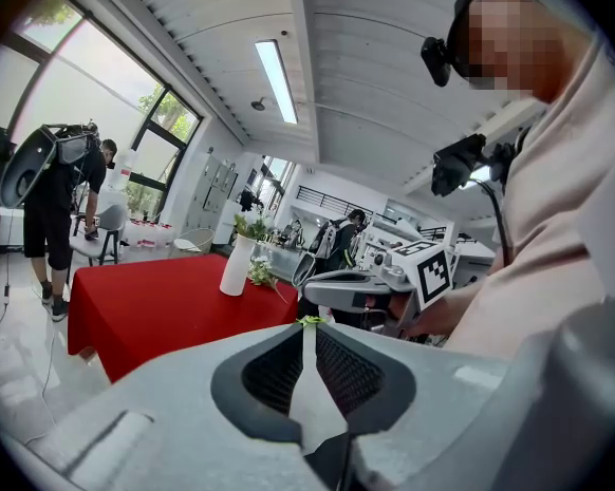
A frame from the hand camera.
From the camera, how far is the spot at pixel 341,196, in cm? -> 483.5
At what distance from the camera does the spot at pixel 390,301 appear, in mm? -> 182
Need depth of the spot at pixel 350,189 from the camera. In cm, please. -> 482.8
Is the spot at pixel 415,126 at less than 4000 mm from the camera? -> yes
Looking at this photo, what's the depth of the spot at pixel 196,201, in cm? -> 238.5
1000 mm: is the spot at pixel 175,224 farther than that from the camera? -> yes
